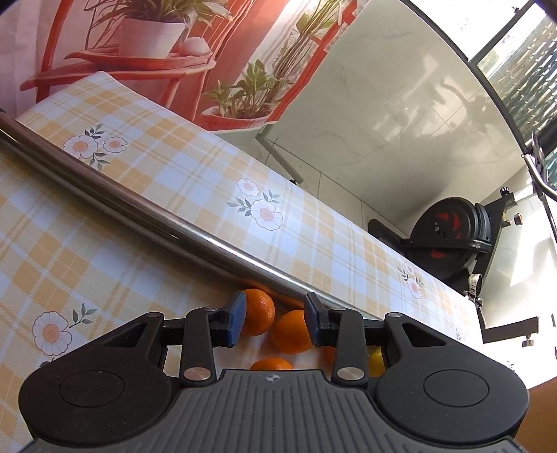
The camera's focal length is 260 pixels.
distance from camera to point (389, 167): 125 centimeters
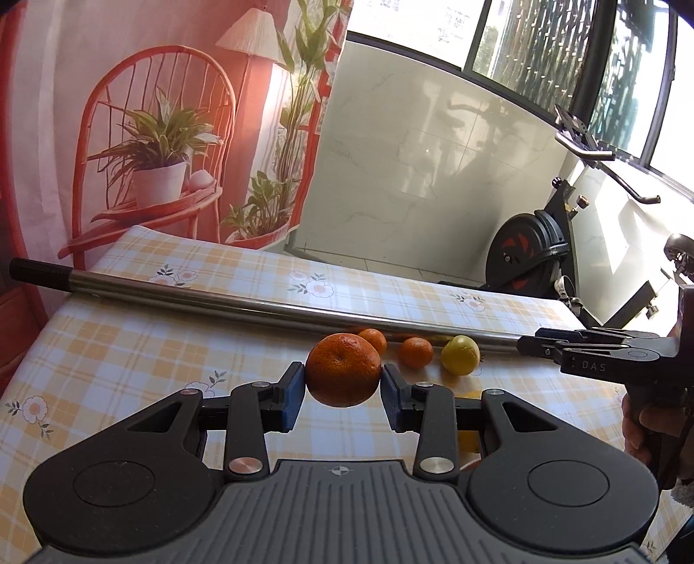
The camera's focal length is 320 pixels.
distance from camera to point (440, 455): 6 centimeters
